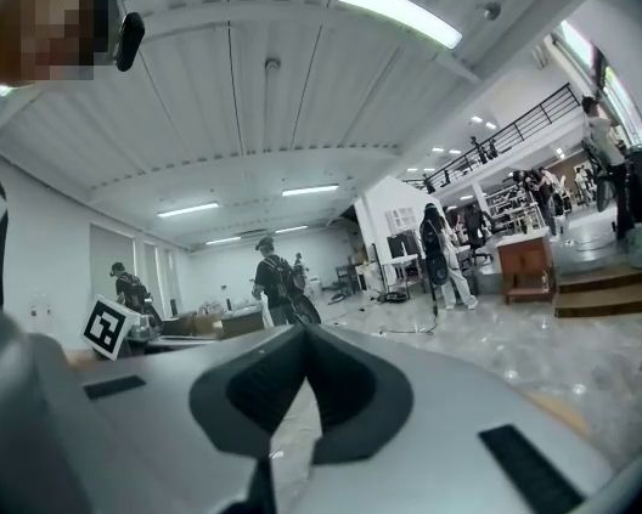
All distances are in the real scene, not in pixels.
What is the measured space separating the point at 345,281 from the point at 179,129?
15.621 feet

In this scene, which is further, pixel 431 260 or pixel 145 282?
pixel 145 282

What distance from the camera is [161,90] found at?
0.879 metres

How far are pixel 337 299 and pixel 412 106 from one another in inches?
178.76

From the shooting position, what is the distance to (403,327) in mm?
2431

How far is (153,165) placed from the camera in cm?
177.6

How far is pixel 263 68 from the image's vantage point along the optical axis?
1.090 metres

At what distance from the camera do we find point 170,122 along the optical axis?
1272 millimetres

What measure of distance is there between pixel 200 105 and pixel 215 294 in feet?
14.809

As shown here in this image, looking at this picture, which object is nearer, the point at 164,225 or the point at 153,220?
the point at 153,220

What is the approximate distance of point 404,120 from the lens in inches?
92.15

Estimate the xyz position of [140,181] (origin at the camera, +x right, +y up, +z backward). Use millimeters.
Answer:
(-2695, 1048, -1837)

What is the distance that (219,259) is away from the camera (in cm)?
462.9

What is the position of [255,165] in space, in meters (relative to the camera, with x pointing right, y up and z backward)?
(-0.963, 1.349, -2.395)

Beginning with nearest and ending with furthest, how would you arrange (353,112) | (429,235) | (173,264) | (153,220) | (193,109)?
(193,109) → (353,112) → (429,235) → (153,220) → (173,264)

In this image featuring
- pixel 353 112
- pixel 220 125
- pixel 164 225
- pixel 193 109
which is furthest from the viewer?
pixel 164 225

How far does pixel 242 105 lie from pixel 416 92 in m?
2.252

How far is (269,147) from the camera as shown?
2.319 metres

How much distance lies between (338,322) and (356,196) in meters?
3.322

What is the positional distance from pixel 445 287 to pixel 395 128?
8.698 ft

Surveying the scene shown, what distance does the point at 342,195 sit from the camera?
4619 mm

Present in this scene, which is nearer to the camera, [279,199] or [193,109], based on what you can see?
[193,109]

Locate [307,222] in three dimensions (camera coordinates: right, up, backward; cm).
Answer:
(-37.6, 92.7, -490.5)
